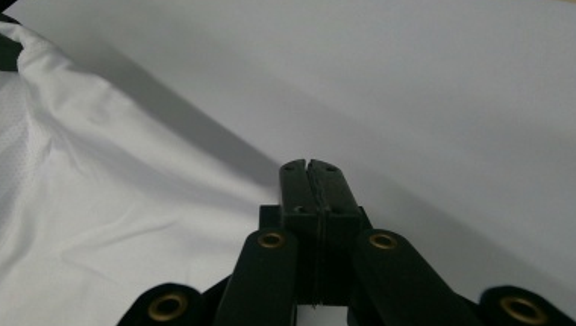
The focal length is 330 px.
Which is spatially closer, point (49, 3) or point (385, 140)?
point (385, 140)

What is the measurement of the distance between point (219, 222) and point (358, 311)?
9.3 centimetres

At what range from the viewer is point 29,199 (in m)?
0.18

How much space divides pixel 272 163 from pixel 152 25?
185 mm

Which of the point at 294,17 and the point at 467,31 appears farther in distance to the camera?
the point at 294,17

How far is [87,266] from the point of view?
0.533ft

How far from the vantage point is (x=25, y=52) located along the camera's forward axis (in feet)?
0.55

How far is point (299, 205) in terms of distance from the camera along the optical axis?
0.08 meters

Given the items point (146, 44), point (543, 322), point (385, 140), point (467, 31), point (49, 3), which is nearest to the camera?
point (543, 322)

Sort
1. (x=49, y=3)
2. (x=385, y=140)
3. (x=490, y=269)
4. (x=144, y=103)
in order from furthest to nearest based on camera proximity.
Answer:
(x=49, y=3) > (x=144, y=103) > (x=385, y=140) > (x=490, y=269)

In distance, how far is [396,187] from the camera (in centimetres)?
15.0

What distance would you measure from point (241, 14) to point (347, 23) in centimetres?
8.3

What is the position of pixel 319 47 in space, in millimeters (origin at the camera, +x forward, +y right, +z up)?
(209, 19, 73)

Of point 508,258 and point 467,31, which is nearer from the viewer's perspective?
point 508,258

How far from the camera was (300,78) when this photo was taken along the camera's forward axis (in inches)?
7.71

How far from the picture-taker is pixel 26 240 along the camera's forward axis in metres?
0.17

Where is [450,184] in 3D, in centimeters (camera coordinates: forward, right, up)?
(14.5, 7.0, -0.9)

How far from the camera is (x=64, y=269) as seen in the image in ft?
0.54

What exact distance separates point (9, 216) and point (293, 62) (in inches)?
7.36

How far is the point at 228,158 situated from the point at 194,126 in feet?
0.12

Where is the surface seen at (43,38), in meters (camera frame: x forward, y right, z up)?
(0.173, -0.134, 0.068)

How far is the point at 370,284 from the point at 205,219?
0.344 ft

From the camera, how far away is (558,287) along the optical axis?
11.9cm
